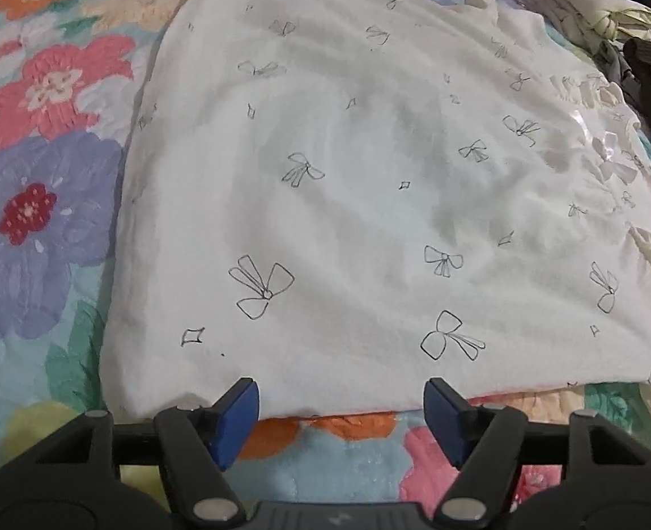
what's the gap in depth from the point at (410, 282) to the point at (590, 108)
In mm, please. Estimated 204mm.
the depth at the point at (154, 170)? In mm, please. Close to 256mm.
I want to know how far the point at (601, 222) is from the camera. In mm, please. It's roughly 327mm from the lens.
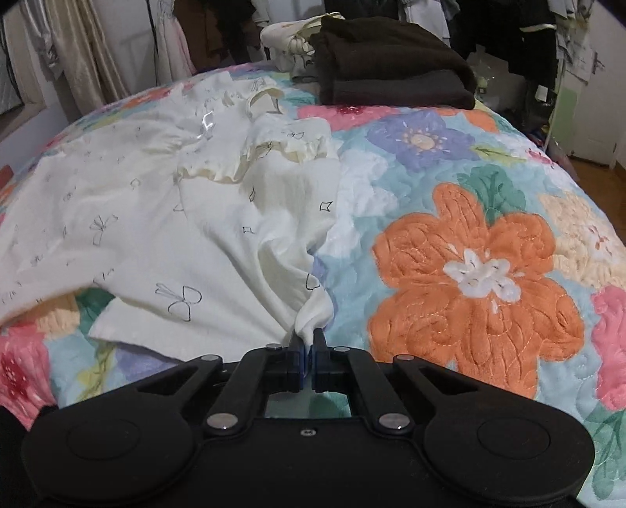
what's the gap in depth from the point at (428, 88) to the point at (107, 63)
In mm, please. Estimated 628mm.
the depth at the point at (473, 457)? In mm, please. Close to 41mm.
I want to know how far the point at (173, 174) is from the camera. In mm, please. It's roughly 300mm from the lens.
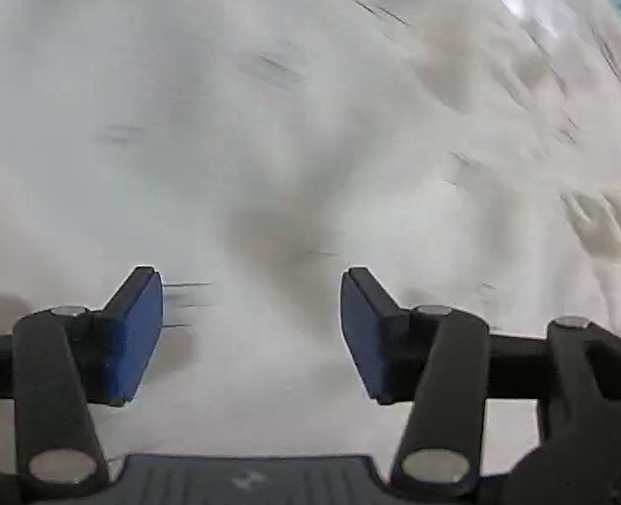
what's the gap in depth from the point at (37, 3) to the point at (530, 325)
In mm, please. Estimated 44mm.
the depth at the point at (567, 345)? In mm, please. Close to 96mm.
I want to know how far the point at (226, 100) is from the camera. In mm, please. It's roughly 252mm from the lens.
